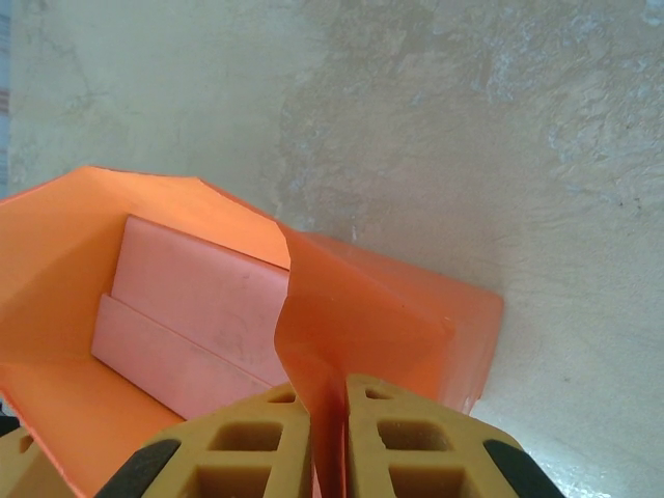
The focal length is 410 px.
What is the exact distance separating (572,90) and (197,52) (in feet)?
1.012

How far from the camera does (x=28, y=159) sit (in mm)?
546

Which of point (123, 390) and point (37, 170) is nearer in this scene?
point (123, 390)

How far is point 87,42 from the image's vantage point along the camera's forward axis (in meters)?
0.463

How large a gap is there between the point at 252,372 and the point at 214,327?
2.4cm

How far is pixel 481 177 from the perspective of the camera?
24.7 centimetres

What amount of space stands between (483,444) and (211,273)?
0.396 ft

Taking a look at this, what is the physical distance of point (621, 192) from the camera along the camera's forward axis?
211 millimetres

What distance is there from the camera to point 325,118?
0.993 ft

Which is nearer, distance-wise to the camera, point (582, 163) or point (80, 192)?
point (80, 192)

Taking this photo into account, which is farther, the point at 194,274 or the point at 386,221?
the point at 386,221

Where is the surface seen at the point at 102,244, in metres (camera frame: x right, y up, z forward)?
(-0.096, 0.001, 0.172)

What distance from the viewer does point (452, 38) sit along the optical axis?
0.253 m

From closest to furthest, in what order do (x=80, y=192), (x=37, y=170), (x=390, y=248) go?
(x=80, y=192), (x=390, y=248), (x=37, y=170)

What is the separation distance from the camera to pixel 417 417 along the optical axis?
7.2 centimetres

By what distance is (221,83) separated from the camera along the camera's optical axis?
14.05 inches

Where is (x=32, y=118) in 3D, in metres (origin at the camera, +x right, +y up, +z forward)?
(-0.393, 0.169, 0.536)

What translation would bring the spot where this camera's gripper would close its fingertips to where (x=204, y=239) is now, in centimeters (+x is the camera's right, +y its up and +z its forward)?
(-5.0, 3.7, 6.8)

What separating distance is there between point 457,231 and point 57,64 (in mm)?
528

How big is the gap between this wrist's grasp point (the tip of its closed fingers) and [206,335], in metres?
0.079

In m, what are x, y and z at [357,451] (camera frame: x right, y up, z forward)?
(0.004, -0.031, 0.062)

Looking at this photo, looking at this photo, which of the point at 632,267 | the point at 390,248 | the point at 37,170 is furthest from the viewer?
the point at 37,170

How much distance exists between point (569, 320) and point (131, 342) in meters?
0.224

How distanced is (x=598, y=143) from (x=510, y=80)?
6.0cm

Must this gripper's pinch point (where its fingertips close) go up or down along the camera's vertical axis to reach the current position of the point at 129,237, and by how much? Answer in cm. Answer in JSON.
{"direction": "up", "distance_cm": 3.8}

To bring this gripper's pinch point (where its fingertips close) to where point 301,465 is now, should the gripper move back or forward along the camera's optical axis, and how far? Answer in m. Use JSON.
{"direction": "back", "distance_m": 0.035}

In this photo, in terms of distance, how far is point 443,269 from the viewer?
0.261 meters
